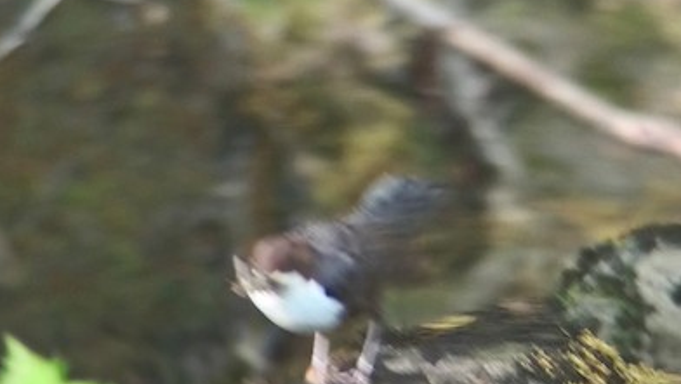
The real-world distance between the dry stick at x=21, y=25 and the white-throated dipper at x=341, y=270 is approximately 29 centimeters.
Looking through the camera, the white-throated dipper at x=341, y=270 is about 104 centimeters away.
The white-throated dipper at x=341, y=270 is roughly 9 centimeters across.
